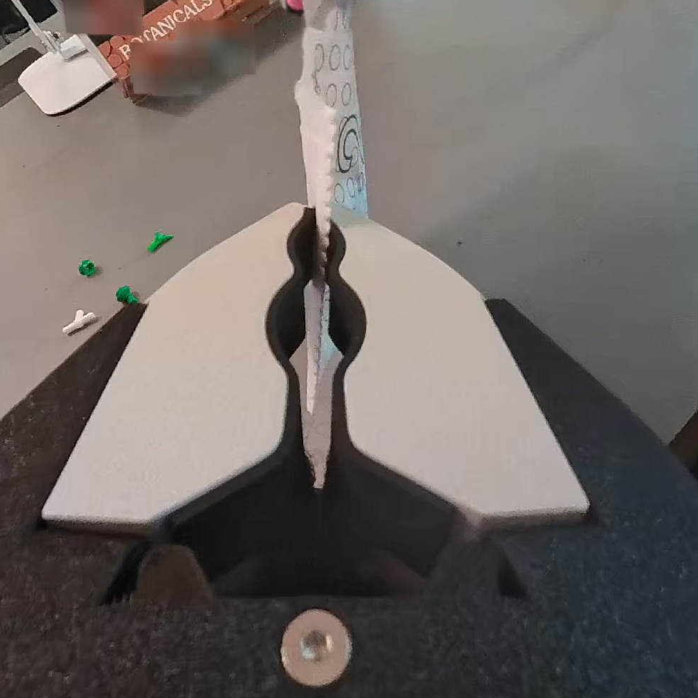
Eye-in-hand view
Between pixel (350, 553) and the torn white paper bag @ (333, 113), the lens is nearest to the torn white paper bag @ (333, 113).
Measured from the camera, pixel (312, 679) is 5.7 cm away.
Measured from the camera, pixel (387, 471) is 7.3 cm away.
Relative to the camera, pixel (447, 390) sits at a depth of 8.2 cm.
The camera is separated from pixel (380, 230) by 11.2 cm.
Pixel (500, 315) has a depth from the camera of 9.5 cm.
